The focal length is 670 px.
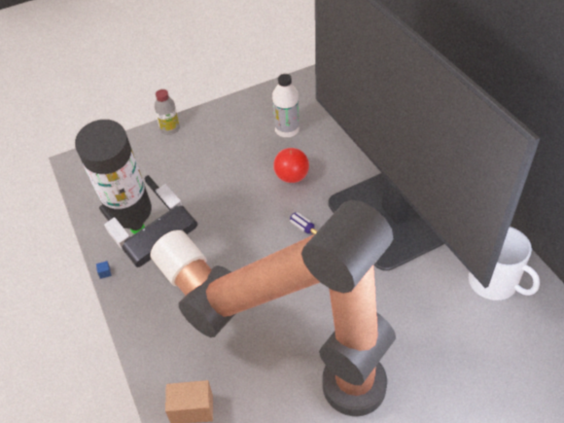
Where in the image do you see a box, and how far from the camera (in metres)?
[189,403], 1.098 metres

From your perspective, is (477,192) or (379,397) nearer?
(477,192)

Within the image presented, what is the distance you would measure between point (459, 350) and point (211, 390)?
1.447 feet

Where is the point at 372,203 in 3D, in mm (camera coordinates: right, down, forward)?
(190, -16, 1412)

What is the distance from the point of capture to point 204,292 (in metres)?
1.106

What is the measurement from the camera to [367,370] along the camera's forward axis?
100.7cm

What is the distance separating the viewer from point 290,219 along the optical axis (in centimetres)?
138.5

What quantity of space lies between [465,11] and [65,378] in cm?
139.9

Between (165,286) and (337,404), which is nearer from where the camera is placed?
(337,404)

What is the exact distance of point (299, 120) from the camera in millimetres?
1555

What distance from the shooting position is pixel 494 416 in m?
1.122

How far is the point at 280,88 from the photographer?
1.474 m

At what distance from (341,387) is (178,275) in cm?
33.1

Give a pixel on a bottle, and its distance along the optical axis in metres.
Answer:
[114, 172], 1.139 metres

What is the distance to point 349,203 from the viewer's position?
0.882 m

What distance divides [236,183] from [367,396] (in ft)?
1.867

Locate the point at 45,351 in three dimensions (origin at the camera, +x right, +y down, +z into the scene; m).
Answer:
(-0.683, 0.404, 1.922)

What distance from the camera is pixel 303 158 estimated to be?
4.701 feet
